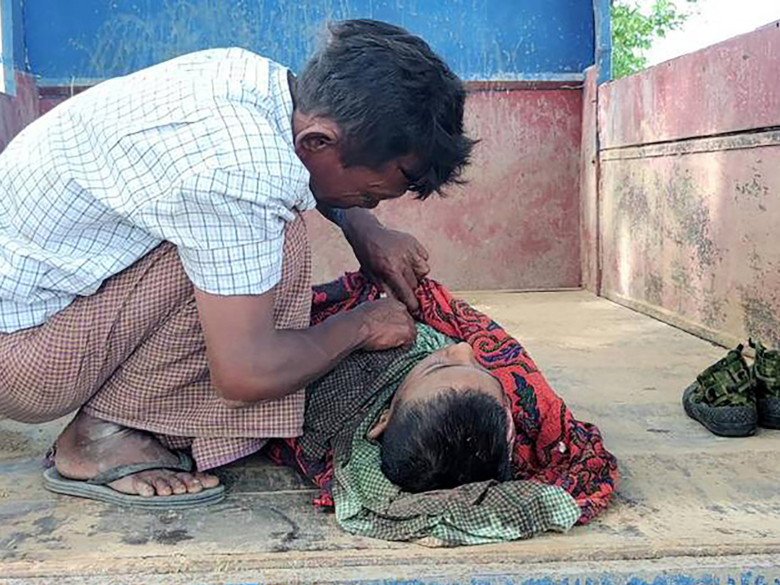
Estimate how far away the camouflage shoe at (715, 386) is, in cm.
236.1
